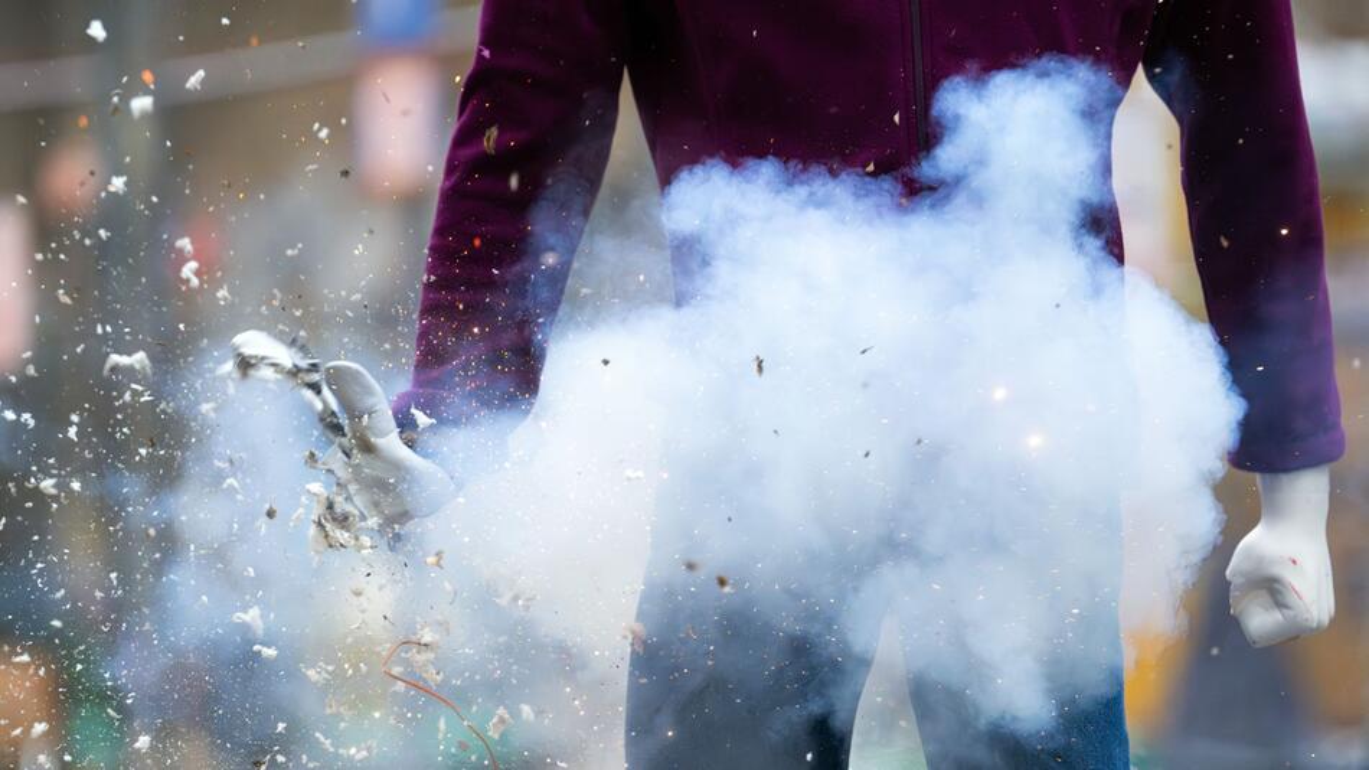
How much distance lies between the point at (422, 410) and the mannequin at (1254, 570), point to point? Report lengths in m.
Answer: 0.71 m
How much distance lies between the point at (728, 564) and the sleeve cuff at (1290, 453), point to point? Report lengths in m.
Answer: 0.48 m
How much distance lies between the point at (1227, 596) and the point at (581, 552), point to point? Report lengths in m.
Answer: 0.57 m
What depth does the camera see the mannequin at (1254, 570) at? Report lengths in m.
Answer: 1.55 m
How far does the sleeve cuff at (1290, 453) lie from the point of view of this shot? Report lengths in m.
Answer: 1.54 m
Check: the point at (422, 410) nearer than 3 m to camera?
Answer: yes
